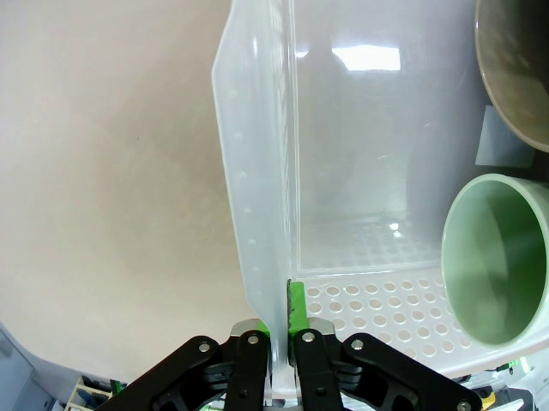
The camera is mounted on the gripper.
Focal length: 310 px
Work out which of pixel (191,253) and pixel (405,170) is closer to the camera.
Answer: pixel (405,170)
camera to pixel (521,210) distance pls
Answer: approximately 153 millimeters
What's the depth of pixel (343,194) in this frame?
Answer: approximately 187 millimeters
Check whether the distance from the camera to pixel (16,168) exceeds 80 millimeters.
Answer: yes
Pixel (336,102) — depth?
Answer: approximately 157 millimeters
the depth at pixel (522,205)?
Answer: approximately 151 millimeters
how far apart pixel (336,102) and pixel (343,194)
Answer: approximately 57 millimeters
